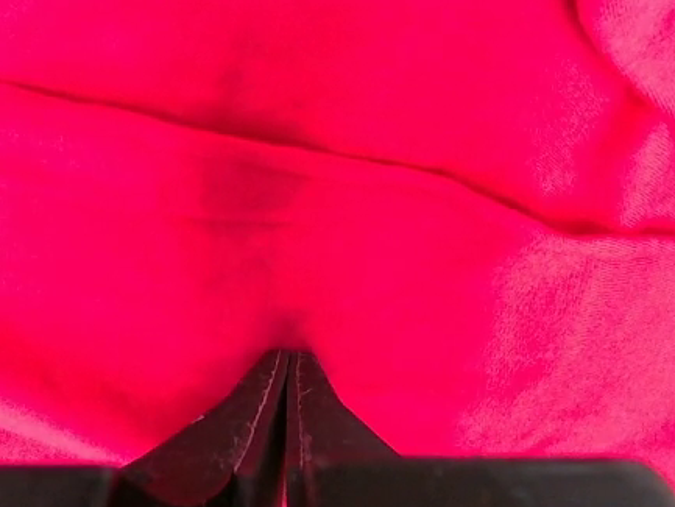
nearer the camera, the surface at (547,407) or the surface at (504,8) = surface at (504,8)
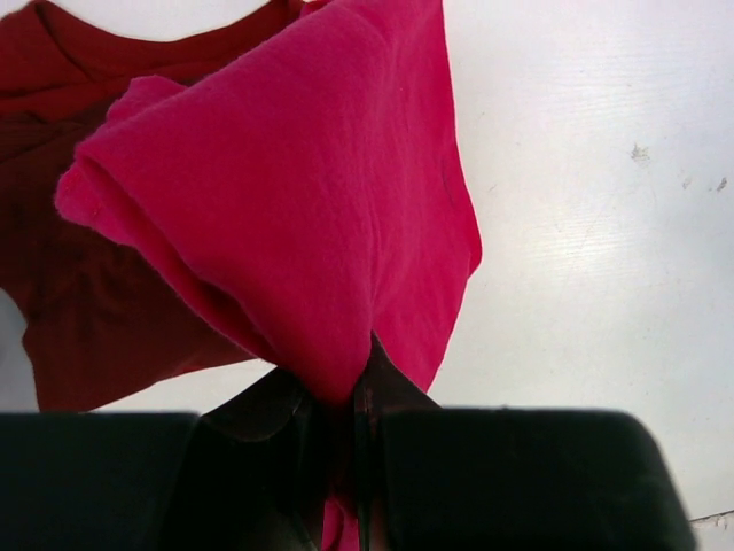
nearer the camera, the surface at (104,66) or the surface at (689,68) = surface at (104,66)
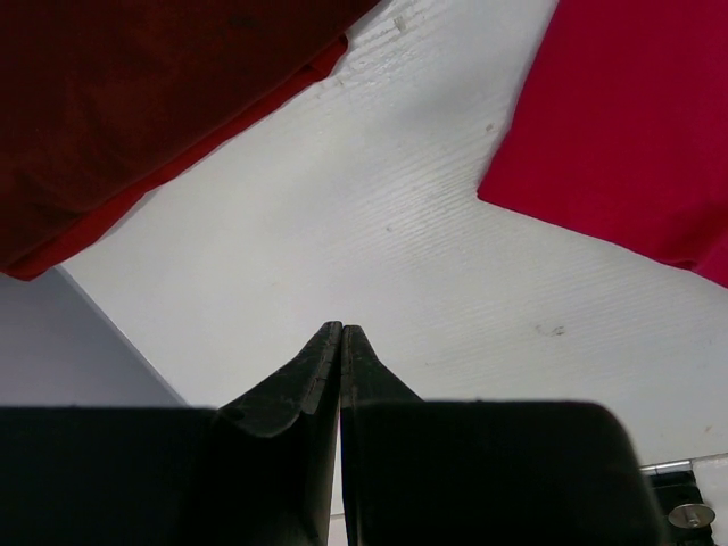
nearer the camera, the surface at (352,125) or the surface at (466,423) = surface at (466,423)
